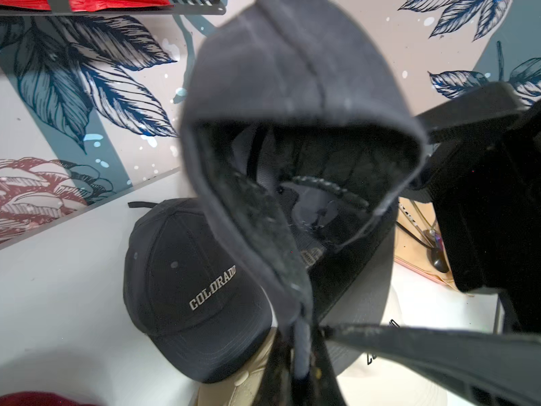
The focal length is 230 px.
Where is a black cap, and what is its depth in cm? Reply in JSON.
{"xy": [197, 303], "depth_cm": 30.6}
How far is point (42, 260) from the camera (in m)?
0.37
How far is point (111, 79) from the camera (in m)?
0.41
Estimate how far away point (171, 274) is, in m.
0.29
